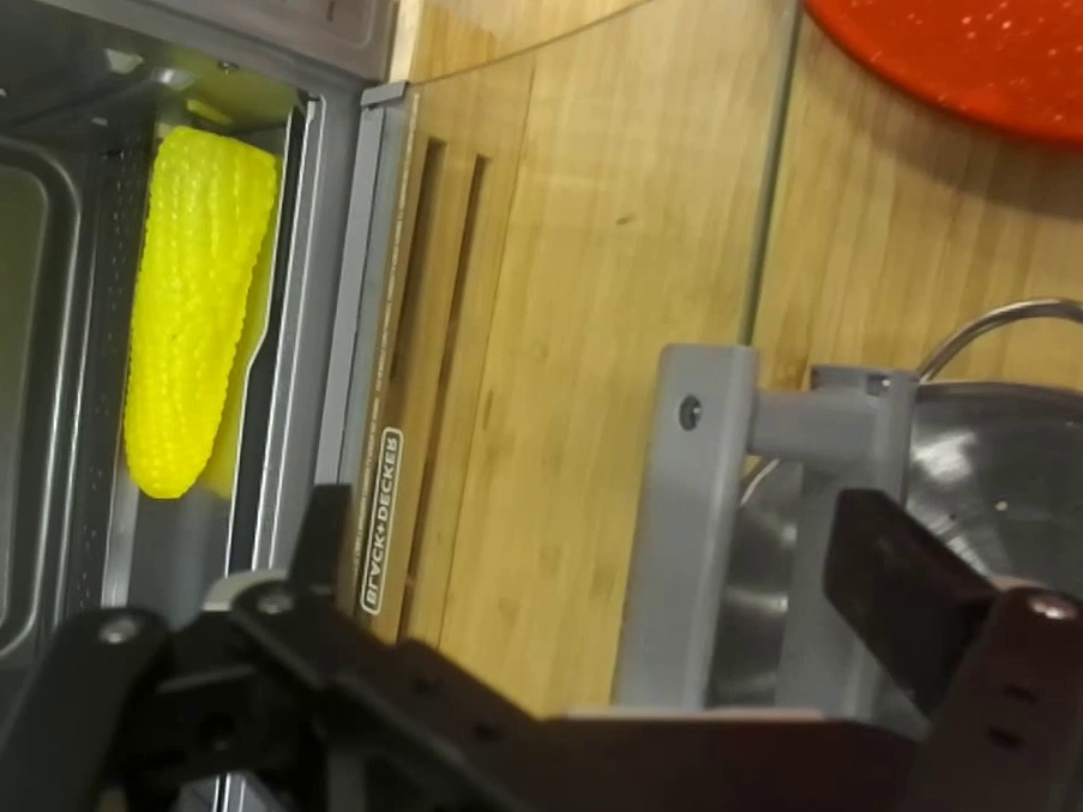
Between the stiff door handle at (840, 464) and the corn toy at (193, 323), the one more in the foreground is the stiff door handle.
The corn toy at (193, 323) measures 4.7 cm across.
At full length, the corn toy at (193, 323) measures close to 15.9 cm.
